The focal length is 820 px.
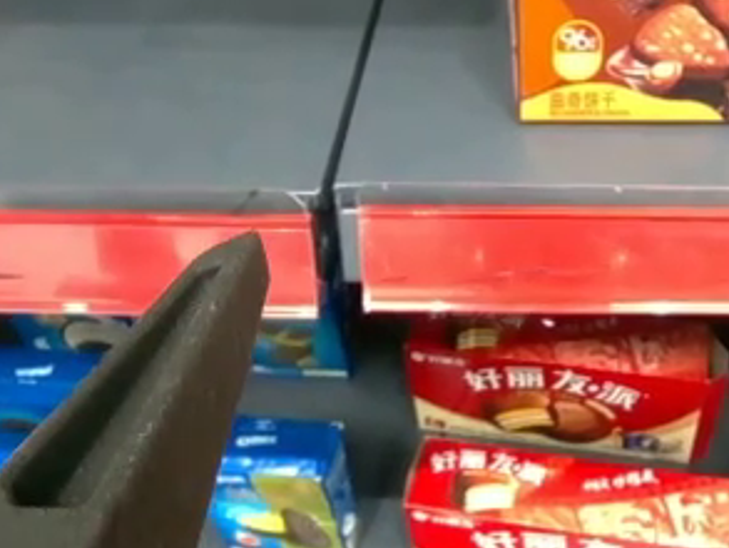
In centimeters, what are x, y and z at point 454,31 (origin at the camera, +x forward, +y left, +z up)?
(38.3, -4.3, 11.4)

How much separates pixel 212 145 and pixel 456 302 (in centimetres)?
11.7

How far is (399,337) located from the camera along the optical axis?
0.772 meters

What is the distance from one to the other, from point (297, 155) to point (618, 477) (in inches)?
12.87

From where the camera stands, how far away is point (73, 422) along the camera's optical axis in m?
0.090

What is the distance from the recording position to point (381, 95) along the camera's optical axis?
35.2cm

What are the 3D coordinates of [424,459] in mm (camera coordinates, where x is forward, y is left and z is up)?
(564, -43, -129)

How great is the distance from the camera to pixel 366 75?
1.198 feet

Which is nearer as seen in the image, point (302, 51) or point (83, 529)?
point (83, 529)

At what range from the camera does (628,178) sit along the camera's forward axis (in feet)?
0.955

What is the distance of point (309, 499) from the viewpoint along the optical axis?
578 mm

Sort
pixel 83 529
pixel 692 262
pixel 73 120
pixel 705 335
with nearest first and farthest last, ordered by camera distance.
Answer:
pixel 83 529
pixel 692 262
pixel 73 120
pixel 705 335

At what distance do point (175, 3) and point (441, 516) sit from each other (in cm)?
34.9

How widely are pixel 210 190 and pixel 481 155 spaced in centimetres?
10.3

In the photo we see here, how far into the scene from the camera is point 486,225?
0.298 metres

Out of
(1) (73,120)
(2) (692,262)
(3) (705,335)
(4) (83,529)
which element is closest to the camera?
(4) (83,529)

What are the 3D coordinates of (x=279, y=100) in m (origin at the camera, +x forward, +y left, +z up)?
(0.361, 0.034, 0.074)

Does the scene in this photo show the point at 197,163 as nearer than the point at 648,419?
Yes

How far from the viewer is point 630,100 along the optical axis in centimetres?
30.6

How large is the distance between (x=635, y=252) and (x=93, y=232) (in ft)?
0.671

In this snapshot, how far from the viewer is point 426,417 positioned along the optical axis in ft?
2.273

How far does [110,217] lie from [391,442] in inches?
16.86

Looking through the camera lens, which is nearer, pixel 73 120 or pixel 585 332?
pixel 73 120
